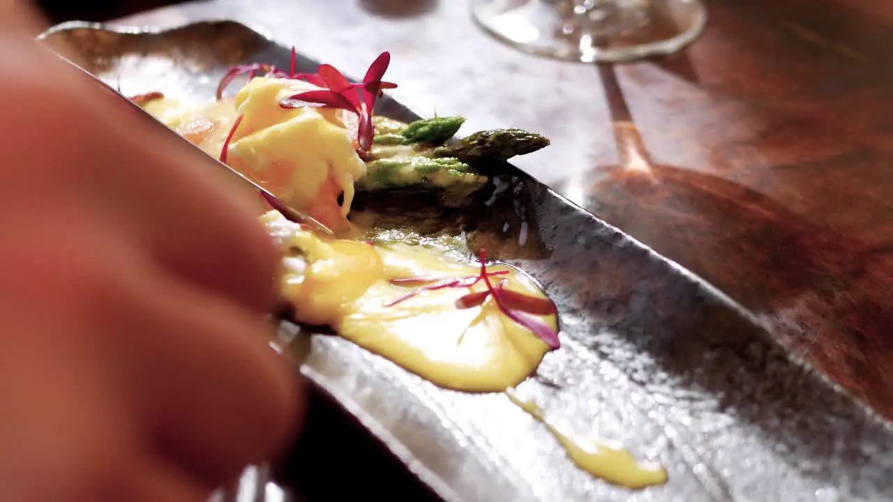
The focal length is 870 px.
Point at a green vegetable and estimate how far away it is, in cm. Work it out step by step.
Location: (418, 173)
Endpoints: (357, 181), (485, 176)
Size in pixels = sqrt((485 - 357)^2 + (181 - 176)^2) = 128 px
Real size: about 4.1 cm
Depth = focal length * real size / size in pixels = 870 * 4.1 / 128 = 27.9 cm
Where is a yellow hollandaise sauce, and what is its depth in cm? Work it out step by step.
Location: (414, 319)
Endpoints: (261, 219), (538, 364)
Size in pixels = sqrt((538 - 261)^2 + (364 - 219)^2) = 313 px
Real size: about 8.4 cm
Depth = focal length * real size / size in pixels = 870 * 8.4 / 313 = 23.3 cm
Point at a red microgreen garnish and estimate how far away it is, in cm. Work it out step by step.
Location: (331, 94)
Endpoints: (228, 70), (395, 86)
Size in pixels = sqrt((395 - 228)^2 + (86 - 70)^2) = 168 px
Real size: about 5.7 cm
Depth = focal length * real size / size in pixels = 870 * 5.7 / 168 = 29.5 cm
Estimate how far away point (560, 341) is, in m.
0.24
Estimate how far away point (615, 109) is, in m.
0.36
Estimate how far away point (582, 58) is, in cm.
40.8
